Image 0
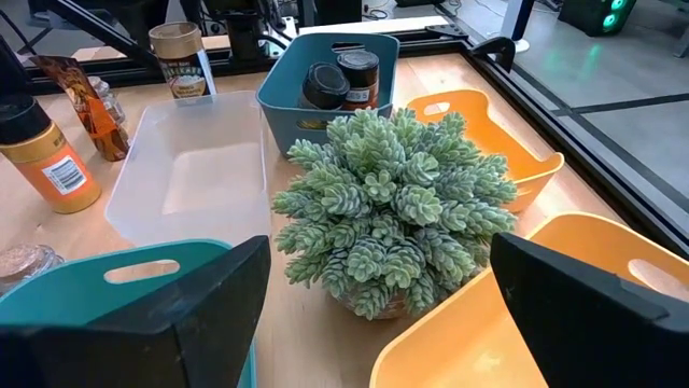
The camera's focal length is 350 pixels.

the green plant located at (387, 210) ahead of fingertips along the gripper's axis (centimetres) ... 8.5
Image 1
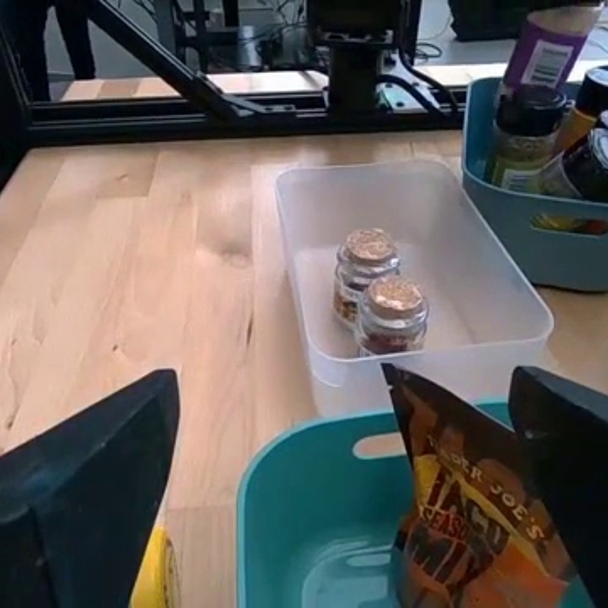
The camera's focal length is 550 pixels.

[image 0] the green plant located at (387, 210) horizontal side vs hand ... right
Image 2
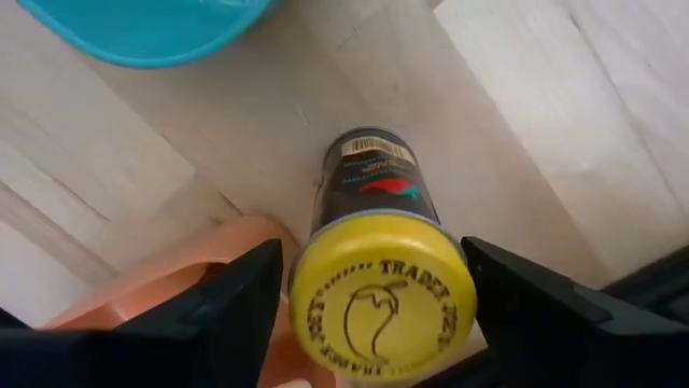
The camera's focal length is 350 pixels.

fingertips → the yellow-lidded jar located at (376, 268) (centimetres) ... 2.8
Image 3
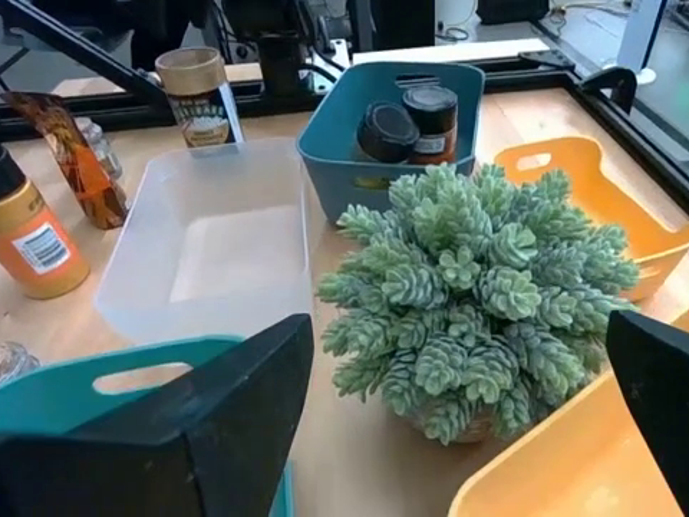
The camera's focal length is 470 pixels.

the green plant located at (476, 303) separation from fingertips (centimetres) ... 9.0
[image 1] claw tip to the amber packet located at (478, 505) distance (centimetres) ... 9.8
